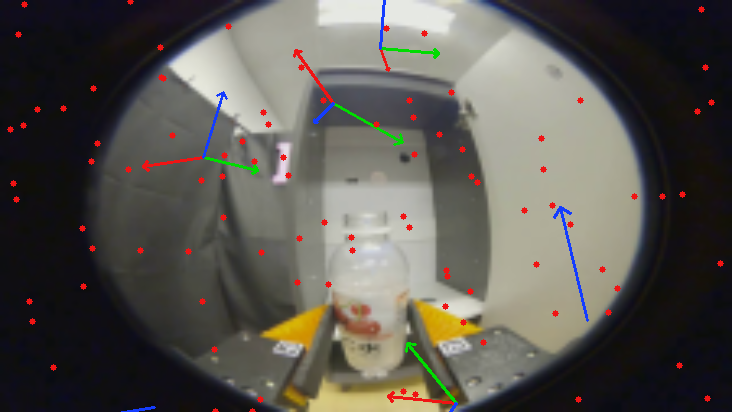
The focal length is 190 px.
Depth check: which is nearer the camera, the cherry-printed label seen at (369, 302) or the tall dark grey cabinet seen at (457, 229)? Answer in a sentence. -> The cherry-printed label is nearer the lens.
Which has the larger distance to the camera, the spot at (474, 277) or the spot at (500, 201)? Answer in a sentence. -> The spot at (474, 277) is further.
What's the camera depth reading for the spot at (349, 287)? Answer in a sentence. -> The spot at (349, 287) sits about 10.9 cm away.
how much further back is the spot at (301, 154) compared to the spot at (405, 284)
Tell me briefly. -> Around 16.3 cm, I think.
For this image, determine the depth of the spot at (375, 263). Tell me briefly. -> About 11.4 cm.
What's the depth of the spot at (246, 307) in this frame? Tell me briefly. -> 70.5 cm.
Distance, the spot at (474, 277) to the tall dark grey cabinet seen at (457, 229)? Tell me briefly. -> ~15.9 cm
